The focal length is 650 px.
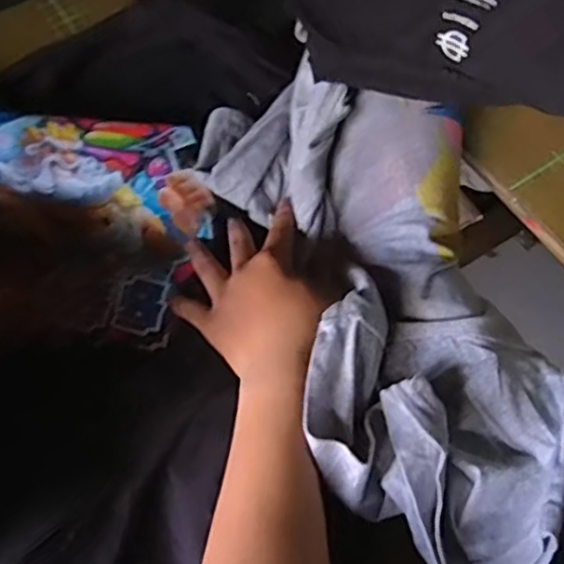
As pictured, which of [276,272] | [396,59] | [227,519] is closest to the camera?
[227,519]

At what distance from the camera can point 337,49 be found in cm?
44.1

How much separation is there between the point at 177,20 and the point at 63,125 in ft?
0.42

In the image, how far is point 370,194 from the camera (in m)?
0.43

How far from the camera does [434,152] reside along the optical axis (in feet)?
1.43

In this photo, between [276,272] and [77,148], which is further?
[77,148]

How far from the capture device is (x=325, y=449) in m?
0.33

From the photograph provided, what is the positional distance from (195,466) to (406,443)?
0.12 m

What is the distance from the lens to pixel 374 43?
42.7 centimetres

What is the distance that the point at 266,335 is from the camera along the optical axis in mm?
364

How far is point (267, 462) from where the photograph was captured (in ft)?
1.05

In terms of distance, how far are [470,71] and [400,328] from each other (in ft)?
0.56

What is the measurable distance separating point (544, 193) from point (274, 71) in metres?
0.22

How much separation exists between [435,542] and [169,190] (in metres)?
0.28

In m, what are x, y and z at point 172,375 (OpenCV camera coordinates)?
(-0.065, 0.058, 0.414)

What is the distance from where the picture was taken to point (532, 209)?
0.44 metres

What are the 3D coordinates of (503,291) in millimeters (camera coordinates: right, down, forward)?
(441, 19, 1244)

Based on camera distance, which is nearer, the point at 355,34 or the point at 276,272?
the point at 276,272

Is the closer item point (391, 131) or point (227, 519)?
point (227, 519)

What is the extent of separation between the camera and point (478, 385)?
1.170 ft

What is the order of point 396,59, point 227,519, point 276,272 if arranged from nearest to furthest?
point 227,519, point 276,272, point 396,59

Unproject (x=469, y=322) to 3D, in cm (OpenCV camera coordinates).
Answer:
(11.1, 2.4, 37.3)

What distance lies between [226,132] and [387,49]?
4.90 inches
